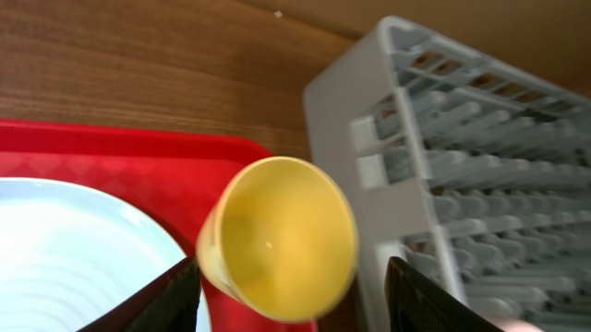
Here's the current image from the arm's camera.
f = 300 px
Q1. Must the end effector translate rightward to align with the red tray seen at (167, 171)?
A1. no

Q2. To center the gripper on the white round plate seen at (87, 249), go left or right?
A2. To center on the white round plate seen at (87, 249), the arm must translate left.

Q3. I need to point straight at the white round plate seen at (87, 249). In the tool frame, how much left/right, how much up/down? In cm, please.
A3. To center the white round plate seen at (87, 249) on the tool axis, the gripper moves 11.5 cm to the left and 4.2 cm down.

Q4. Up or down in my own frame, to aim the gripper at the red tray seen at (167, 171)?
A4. In the gripper's own frame, the vertical direction toward the red tray seen at (167, 171) is down.

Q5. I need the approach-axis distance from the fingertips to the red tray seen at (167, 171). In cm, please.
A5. Measured along the approach axis, the fingertips are short of the red tray seen at (167, 171) by 11.2 cm.

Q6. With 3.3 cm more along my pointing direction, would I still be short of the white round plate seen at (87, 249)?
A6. yes

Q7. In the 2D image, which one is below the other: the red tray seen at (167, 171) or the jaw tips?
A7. The jaw tips appear below the red tray seen at (167, 171) in the 2D image.

